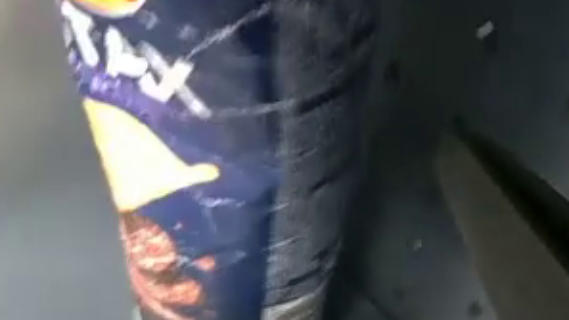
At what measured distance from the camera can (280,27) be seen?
0.373 ft

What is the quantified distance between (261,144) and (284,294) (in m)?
0.060

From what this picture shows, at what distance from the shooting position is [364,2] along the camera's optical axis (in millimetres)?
124

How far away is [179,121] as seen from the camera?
0.127 m

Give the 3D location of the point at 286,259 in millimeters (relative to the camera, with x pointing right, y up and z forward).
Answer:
(0, -26, 163)

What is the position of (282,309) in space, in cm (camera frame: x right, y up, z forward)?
(-0.1, -4.3, 18.2)

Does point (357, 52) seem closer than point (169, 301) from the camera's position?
Yes

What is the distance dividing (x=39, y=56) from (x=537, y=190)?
0.293 metres

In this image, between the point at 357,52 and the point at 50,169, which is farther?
the point at 50,169

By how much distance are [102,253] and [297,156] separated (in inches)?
5.88

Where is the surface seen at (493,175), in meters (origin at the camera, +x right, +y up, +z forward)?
(0.034, -0.003, 0.113)

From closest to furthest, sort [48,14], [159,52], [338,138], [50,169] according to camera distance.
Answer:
[159,52], [338,138], [50,169], [48,14]

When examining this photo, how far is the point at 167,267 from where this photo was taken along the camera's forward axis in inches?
6.57

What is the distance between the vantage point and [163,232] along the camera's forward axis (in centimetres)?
15.6

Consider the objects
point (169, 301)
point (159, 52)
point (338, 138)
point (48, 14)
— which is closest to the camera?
point (159, 52)

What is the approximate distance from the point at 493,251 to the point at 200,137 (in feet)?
0.189

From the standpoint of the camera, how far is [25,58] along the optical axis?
0.332m

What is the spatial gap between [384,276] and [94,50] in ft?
0.471

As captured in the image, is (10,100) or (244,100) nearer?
(244,100)

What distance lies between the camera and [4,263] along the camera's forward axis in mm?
250

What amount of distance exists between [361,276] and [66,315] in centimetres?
11.5

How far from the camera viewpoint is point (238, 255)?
0.518 ft

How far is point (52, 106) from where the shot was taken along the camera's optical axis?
309 mm
